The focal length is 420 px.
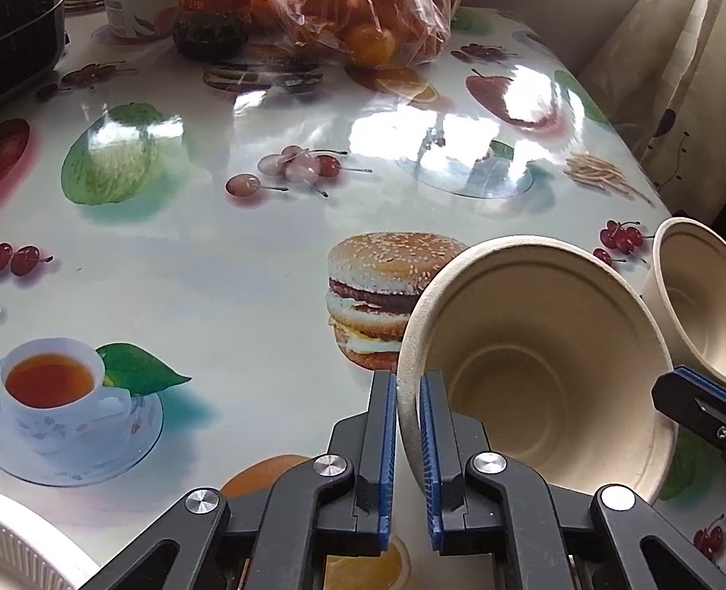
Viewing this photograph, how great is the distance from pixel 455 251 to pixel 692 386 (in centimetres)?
14.7

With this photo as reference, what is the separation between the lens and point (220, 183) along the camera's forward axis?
0.216m

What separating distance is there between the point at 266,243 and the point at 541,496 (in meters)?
0.173

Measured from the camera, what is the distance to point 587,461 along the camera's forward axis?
161 mm

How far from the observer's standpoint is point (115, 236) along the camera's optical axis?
185 mm

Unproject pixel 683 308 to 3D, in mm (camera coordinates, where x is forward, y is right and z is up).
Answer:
(247, 243, -13)

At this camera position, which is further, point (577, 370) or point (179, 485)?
point (577, 370)

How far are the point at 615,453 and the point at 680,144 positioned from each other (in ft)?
1.504

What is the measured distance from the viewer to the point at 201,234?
0.199 m

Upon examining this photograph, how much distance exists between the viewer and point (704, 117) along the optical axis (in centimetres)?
34.9

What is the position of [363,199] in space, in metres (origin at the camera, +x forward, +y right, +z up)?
(0.235, 0.000, 0.055)

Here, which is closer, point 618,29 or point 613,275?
point 613,275

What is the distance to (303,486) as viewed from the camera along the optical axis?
0.251ft

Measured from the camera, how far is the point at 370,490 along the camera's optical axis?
0.077 m

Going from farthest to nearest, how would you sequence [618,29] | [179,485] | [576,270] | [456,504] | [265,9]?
[618,29] > [265,9] > [576,270] > [179,485] > [456,504]

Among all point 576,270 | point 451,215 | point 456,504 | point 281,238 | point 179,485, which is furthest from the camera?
point 451,215

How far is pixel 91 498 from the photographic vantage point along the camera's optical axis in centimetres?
12.8

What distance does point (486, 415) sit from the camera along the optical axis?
17.3 cm

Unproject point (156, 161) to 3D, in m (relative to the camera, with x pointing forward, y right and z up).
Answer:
(0.214, -0.124, 0.076)

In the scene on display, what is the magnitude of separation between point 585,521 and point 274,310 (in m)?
0.155

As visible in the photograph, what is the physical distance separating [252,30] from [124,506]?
1.120ft

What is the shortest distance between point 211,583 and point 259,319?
13.6 centimetres

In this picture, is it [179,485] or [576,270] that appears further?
[576,270]
